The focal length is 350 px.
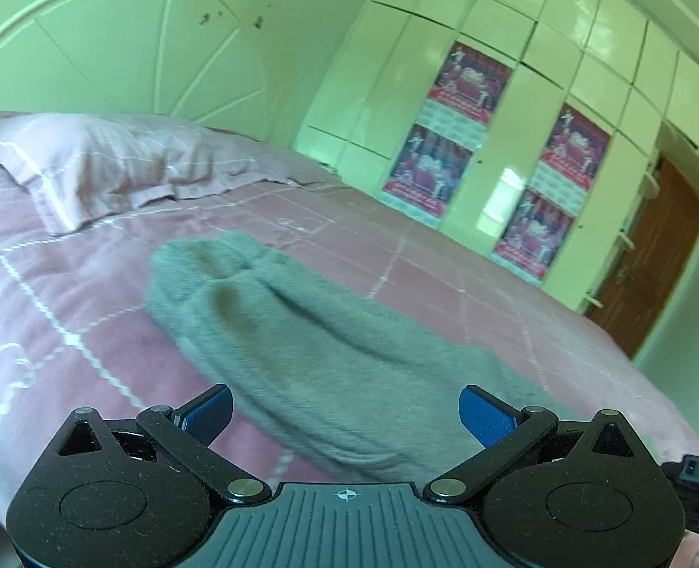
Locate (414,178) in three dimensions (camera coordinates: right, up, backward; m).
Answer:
(0.374, 0.616, -1.933)

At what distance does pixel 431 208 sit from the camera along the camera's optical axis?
1966 millimetres

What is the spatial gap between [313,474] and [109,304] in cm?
17.9

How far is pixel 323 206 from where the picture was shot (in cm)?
79.7

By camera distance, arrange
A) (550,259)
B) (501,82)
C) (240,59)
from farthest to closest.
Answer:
(550,259) > (501,82) > (240,59)

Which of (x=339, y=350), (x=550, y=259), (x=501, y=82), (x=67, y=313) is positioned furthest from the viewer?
(x=550, y=259)

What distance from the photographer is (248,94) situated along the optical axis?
119.1cm

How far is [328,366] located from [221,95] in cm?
115.9

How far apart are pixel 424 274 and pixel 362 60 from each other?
1717 millimetres

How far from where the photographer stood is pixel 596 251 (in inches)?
71.36

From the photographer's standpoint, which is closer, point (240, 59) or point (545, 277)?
point (240, 59)

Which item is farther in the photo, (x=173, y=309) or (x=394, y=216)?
(x=394, y=216)

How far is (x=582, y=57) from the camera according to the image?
146.2 cm

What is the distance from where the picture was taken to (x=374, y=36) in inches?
67.03

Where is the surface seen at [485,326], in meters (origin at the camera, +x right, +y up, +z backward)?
(0.230, -0.070, -0.556)

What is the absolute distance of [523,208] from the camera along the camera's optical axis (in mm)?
1854

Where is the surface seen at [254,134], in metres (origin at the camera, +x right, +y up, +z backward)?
(-0.418, 0.671, -1.411)

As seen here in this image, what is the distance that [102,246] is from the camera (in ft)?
0.898

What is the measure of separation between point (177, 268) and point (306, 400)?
4.46 inches

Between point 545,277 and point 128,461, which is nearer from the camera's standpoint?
point 128,461

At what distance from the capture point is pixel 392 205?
2.003m

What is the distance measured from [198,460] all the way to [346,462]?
0.396 feet

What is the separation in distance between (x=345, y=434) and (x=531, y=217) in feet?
6.756
